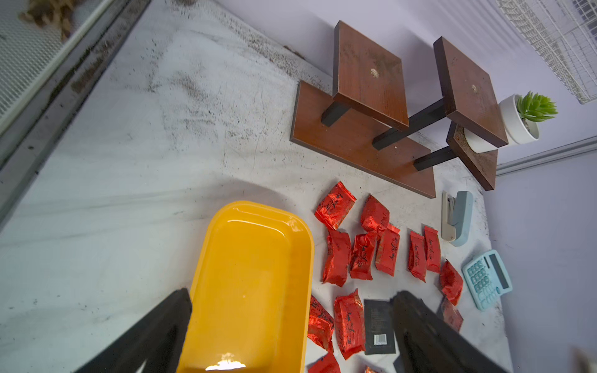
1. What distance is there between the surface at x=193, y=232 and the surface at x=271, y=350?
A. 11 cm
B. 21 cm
B
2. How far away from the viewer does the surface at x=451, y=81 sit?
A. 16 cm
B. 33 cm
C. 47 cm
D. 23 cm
B
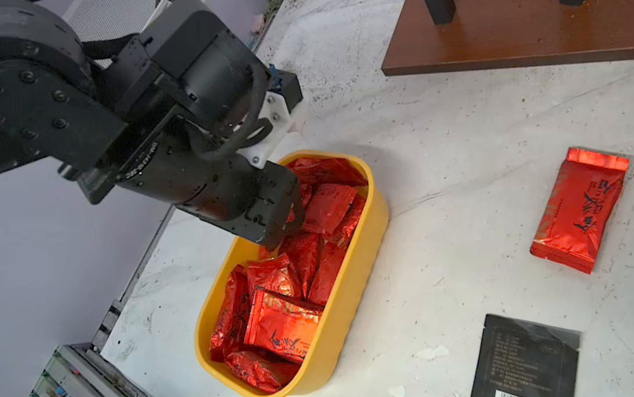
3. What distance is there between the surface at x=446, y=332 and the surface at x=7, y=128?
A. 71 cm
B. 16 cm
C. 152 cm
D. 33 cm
D
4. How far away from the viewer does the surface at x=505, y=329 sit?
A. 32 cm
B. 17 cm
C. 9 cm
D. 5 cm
A
